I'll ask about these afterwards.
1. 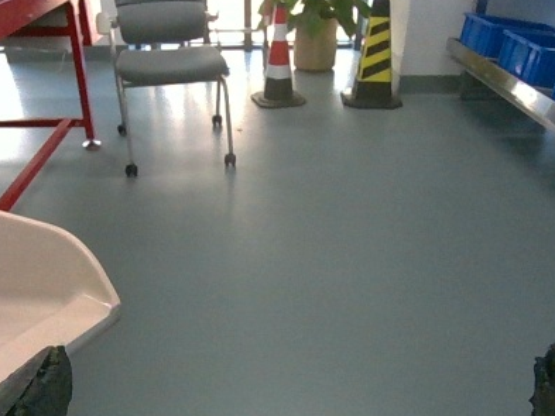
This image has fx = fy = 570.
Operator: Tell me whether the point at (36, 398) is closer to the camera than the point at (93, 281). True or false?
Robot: true
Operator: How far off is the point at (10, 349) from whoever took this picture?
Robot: 186 millimetres
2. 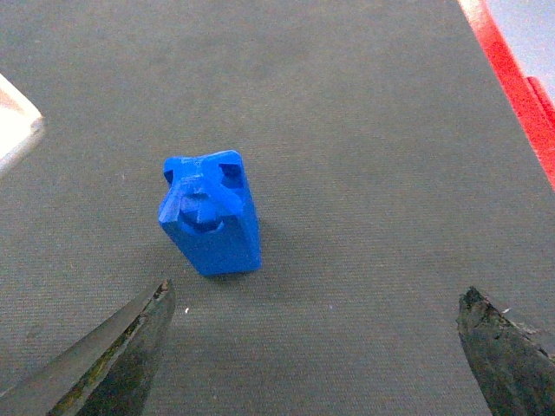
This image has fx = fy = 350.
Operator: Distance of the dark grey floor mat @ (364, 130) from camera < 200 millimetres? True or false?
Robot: false
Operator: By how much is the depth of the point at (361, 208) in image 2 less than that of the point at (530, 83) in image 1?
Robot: 2327 millimetres
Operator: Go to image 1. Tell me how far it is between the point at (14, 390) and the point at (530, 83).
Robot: 2838 millimetres
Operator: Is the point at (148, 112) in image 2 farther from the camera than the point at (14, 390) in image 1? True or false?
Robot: true
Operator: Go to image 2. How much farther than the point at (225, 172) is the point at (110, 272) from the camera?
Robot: 62 millimetres
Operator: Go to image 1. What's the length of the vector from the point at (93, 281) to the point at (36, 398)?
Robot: 154 millimetres
